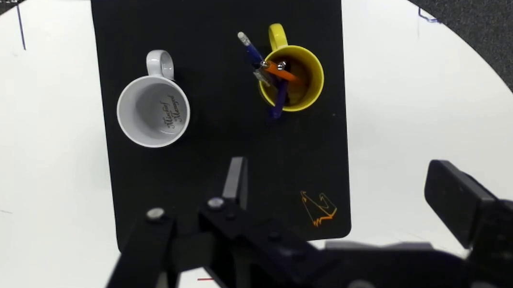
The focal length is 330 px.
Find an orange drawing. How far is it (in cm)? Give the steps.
Position in the image: (321, 211)
Opposite edges: (306, 210), (329, 199)
Apparent span = √((329 - 306)² + (210 - 199)²) = 25 px
True span ≈ 4.0 cm
Depth = focal length × true span / apparent span = 330 × 4.0 / 25 = 52.8 cm
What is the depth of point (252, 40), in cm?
50.1
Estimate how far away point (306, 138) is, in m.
0.517
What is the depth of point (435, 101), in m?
0.526
